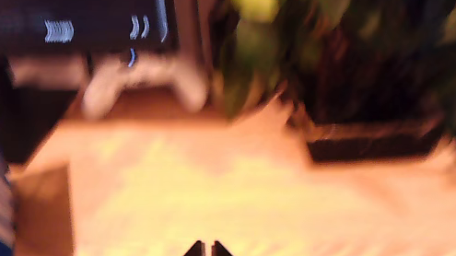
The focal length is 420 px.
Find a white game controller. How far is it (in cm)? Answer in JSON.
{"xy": [116, 75], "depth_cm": 53.8}
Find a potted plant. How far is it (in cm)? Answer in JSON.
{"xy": [372, 29], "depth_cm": 35.9}
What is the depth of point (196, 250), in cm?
12.2
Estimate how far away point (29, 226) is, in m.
0.397
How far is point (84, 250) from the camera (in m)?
0.366
